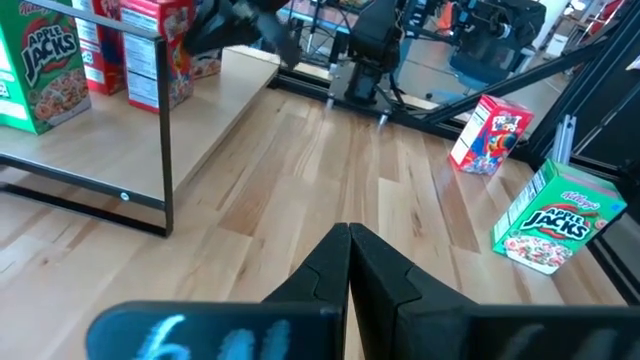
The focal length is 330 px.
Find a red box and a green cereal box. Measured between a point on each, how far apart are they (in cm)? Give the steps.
Red box: pixel (101, 39), depth ≈ 34.0 cm
Green cereal box: pixel (567, 203), depth ≈ 34.0 cm
Offset in the image plane ≈ 52.4 cm
Depth offset = 34.0 − 34.0 = 0.0 cm
Straight-line distance = √(offset in the image plane² + depth offset²) = √(52.4² + 0.0²) = 52.4 cm
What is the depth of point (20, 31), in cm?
25.4
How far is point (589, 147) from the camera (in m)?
2.69
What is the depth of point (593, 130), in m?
2.68
